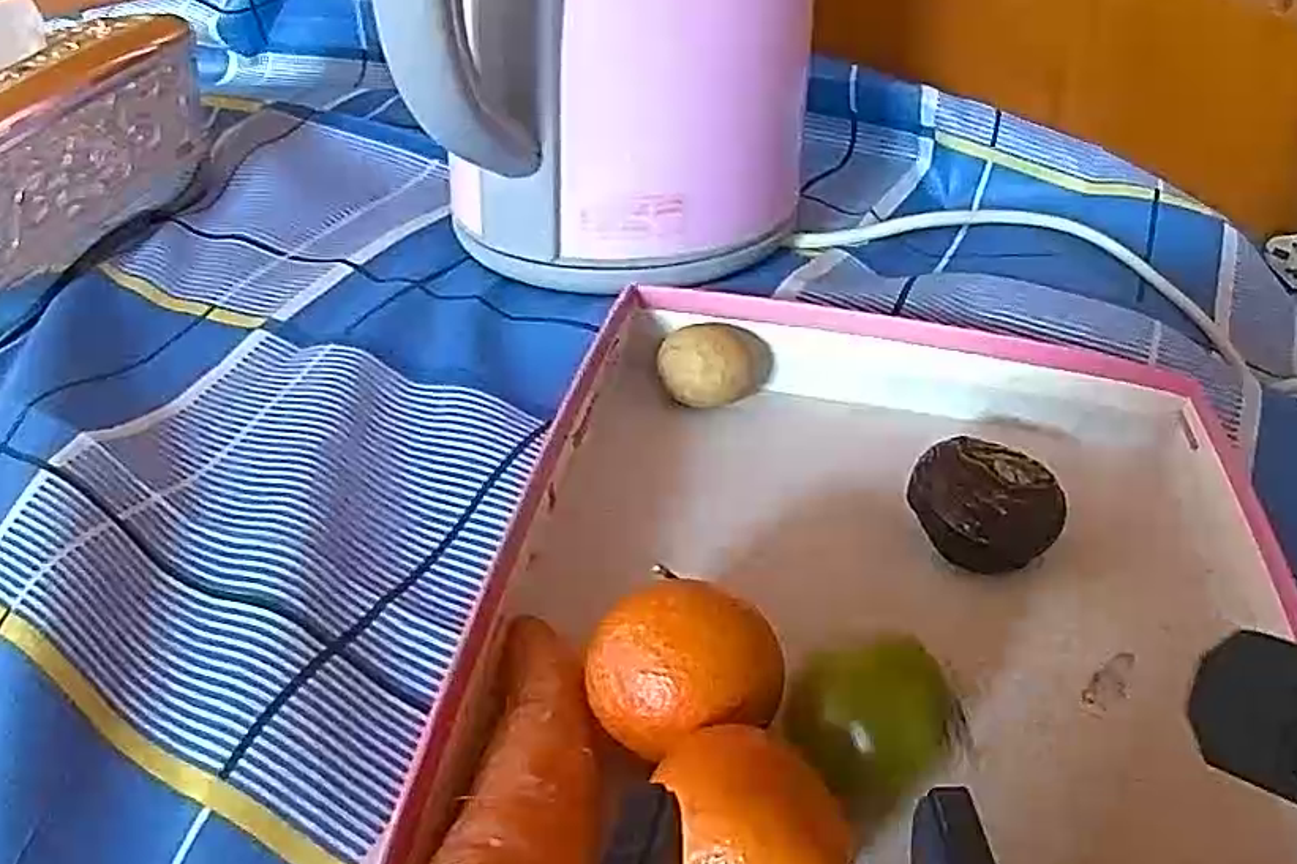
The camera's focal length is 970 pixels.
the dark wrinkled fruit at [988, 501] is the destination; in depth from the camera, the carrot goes farther
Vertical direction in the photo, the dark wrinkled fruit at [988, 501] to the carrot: down.
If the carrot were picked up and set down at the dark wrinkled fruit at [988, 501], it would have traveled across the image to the right.
